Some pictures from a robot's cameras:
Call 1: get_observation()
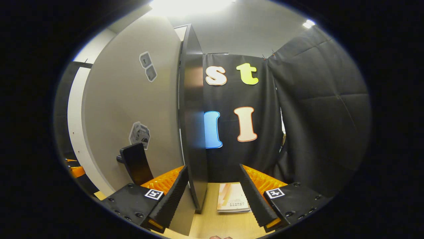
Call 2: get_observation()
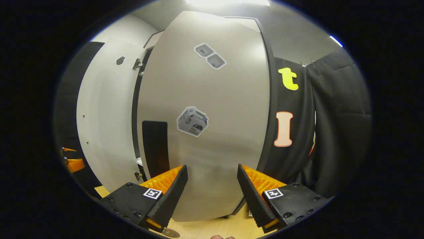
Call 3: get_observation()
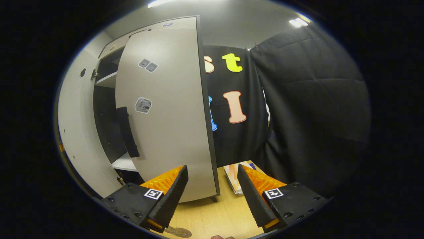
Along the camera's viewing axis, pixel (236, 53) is 88 cm out.
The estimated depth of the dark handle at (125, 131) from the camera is 17 cm.
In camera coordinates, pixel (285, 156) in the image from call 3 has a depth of 73 cm.
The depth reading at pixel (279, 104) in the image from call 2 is 71 cm.
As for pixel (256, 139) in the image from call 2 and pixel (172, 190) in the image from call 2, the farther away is pixel (256, 139) in the image from call 2.
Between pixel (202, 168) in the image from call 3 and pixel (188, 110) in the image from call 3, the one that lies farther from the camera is pixel (202, 168) in the image from call 3.
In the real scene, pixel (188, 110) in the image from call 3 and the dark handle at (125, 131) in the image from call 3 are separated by 16 cm, point to point.
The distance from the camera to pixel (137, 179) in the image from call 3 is 49 cm.
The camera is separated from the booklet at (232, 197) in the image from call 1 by 45 cm.
